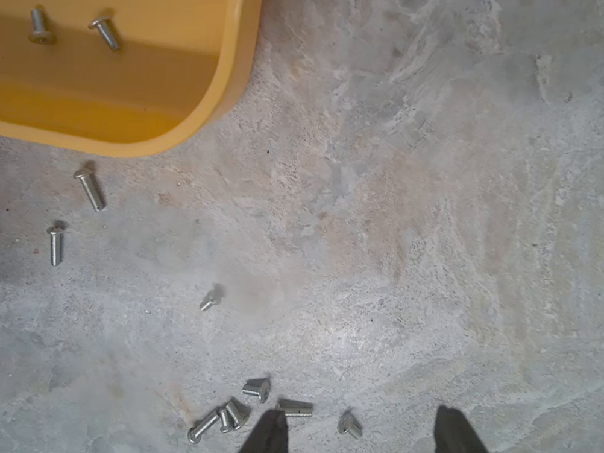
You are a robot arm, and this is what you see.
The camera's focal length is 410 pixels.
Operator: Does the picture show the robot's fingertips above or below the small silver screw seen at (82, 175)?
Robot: below
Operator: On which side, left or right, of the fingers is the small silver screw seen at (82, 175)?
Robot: left
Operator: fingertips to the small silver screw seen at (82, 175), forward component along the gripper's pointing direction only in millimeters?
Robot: 150
